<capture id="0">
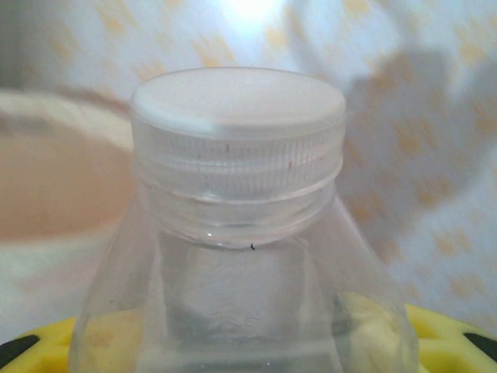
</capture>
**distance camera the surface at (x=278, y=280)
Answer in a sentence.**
The camera sees the surface at (x=278, y=280) at a depth of 17.9 cm.

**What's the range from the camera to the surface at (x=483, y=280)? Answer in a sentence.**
The image puts the surface at (x=483, y=280) at a depth of 48.3 cm.

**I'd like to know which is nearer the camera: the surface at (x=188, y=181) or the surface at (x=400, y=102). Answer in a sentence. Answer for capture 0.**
Comparing how far the surface at (x=188, y=181) and the surface at (x=400, y=102) are from the camera, the nearer is the surface at (x=188, y=181).

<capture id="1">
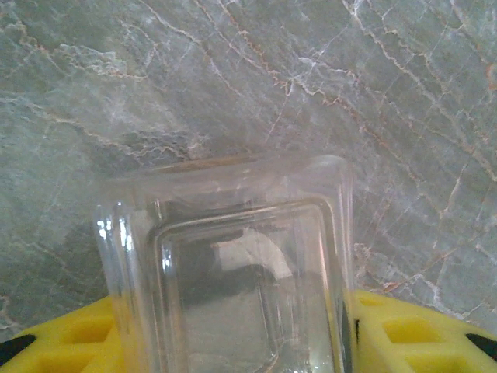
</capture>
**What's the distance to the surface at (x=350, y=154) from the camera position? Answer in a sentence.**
The surface at (x=350, y=154) has a depth from the camera of 13.3 cm.

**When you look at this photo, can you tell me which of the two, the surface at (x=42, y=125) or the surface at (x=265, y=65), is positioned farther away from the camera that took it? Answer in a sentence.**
Comparing the surface at (x=265, y=65) and the surface at (x=42, y=125), the more distant object is the surface at (x=265, y=65).

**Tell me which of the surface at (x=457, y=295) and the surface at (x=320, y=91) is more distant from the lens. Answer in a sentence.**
Of the pair the surface at (x=457, y=295) and the surface at (x=320, y=91), the one farther out is the surface at (x=457, y=295).

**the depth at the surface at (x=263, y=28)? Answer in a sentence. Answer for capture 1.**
The camera is separated from the surface at (x=263, y=28) by 11.7 cm.

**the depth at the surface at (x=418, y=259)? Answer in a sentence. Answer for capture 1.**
The range from the camera to the surface at (x=418, y=259) is 14.9 cm.

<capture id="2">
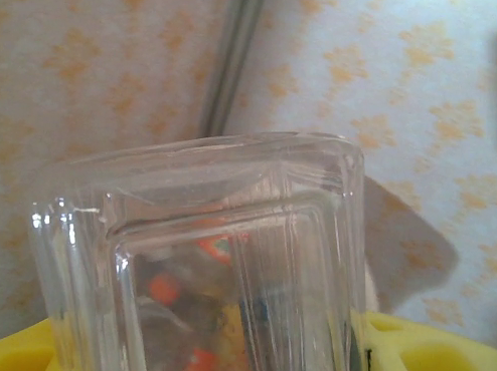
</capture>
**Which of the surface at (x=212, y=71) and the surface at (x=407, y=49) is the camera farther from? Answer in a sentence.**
In this photo, of the surface at (x=212, y=71) and the surface at (x=407, y=49), the more distant one is the surface at (x=212, y=71).

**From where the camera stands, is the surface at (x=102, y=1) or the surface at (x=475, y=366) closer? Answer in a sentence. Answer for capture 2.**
Between the surface at (x=102, y=1) and the surface at (x=475, y=366), the one more in the foreground is the surface at (x=475, y=366).

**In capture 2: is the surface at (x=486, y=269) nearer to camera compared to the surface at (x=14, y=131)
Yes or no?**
No

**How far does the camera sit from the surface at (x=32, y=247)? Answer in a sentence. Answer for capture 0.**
The surface at (x=32, y=247) appears at a camera distance of 20.9 cm.

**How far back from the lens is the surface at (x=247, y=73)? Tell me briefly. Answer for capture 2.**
The depth of the surface at (x=247, y=73) is 57.6 cm.

